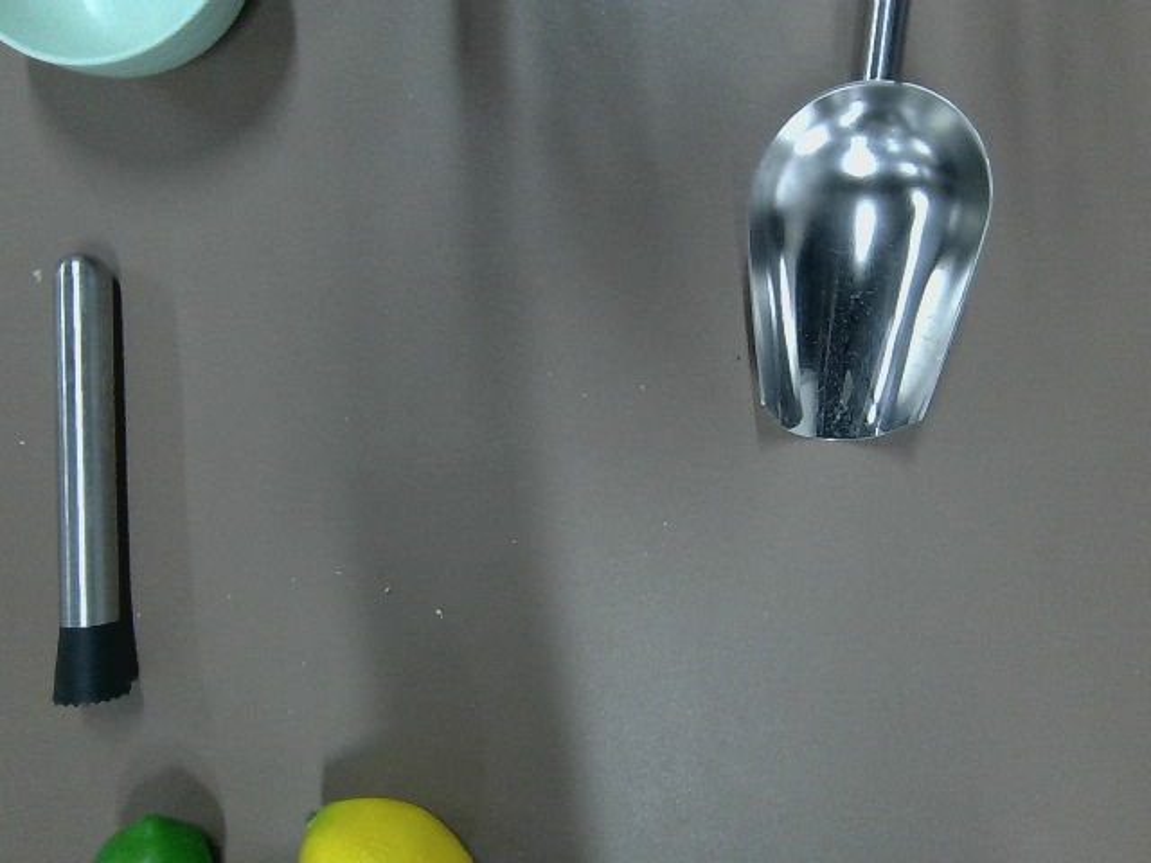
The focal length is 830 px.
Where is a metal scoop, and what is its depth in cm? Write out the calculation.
Location: (873, 270)
Opposite edges: (748, 213), (988, 226)
Apparent span = √((988 - 748)² + (226 - 213)²) = 240 px
Real span ≈ 9.6 cm
Distance from the camera = focal length · real span / apparent span = 830 · 9.6 / 240 = 33.2 cm
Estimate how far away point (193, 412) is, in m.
0.397
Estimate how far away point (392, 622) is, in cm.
39.0
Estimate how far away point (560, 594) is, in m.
0.384
